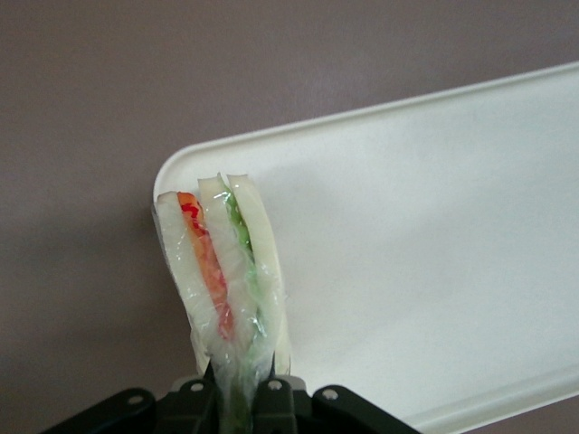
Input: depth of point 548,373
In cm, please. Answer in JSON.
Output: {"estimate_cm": 30.5}
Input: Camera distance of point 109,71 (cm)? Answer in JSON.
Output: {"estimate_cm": 22.3}
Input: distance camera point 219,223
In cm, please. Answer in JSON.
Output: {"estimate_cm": 15.3}
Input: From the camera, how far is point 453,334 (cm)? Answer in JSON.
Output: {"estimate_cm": 28.5}
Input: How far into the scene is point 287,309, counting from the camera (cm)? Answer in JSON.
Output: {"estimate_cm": 26.1}
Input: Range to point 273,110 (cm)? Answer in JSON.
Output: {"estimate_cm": 24.1}
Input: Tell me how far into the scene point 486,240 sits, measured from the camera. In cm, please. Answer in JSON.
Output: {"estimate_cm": 27.6}
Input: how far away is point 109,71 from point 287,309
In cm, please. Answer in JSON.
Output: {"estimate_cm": 20.1}
